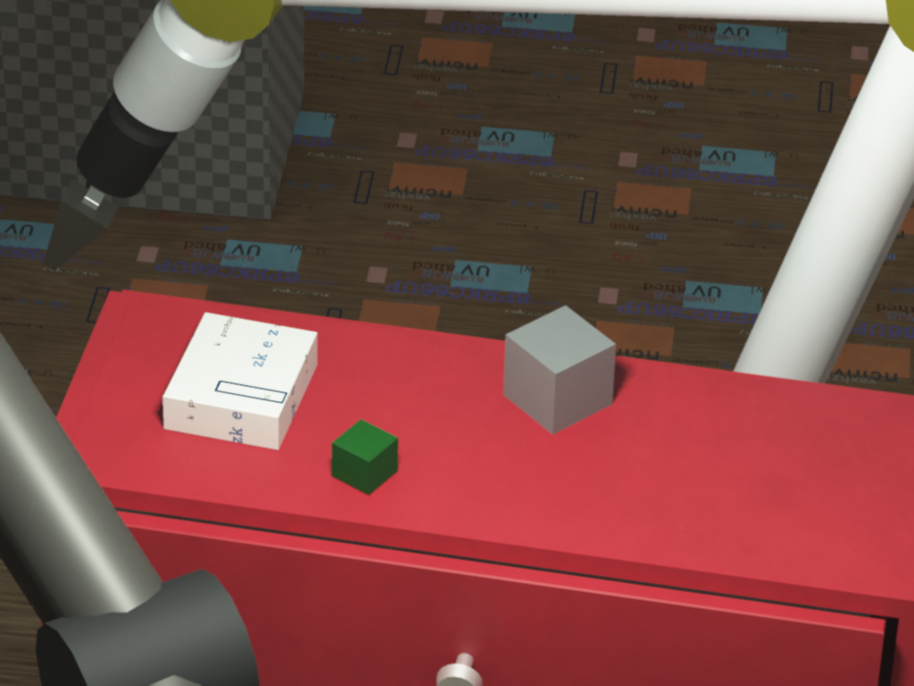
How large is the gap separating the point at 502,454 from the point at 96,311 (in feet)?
6.22

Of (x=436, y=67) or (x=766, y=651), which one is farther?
(x=436, y=67)

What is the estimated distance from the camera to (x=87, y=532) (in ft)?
6.71

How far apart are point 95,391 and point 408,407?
0.19m

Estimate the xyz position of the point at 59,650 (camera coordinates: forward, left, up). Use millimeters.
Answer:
(2030, 209, -162)

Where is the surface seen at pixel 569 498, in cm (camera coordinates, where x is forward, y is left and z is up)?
(229.2, -6.7, -9.3)

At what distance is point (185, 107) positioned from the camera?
2589 millimetres

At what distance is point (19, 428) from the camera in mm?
2059

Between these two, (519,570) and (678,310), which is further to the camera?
(678,310)

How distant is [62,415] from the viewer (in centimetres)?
234.1

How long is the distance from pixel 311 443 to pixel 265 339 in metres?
0.08

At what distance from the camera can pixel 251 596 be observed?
2.31 m

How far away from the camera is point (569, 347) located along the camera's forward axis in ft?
7.63

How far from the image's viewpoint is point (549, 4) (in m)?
2.42

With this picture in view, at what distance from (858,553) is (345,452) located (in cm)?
30.7

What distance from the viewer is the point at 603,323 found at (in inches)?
164.18

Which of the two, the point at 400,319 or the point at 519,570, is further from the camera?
the point at 400,319
